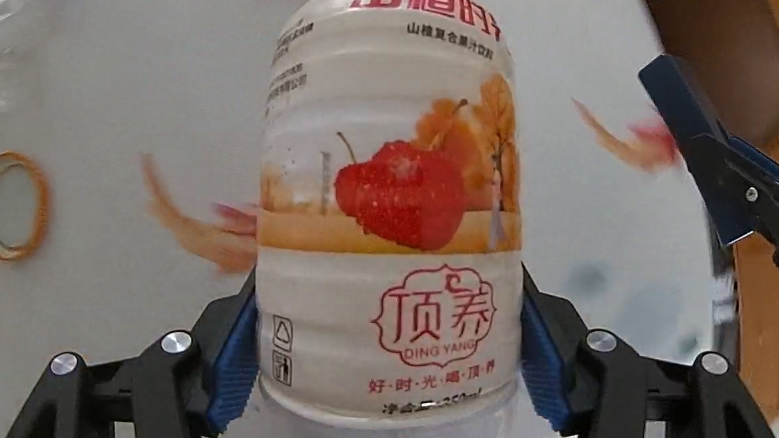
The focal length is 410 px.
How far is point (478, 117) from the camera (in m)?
0.083
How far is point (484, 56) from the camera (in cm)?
8.6
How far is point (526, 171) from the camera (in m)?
0.211
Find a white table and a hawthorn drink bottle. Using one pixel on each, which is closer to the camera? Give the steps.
White table: at (135, 68), depth ≈ 17.6 cm
Hawthorn drink bottle: at (388, 175), depth ≈ 7.7 cm
Depths: 7.7 < 17.6
Closer: hawthorn drink bottle
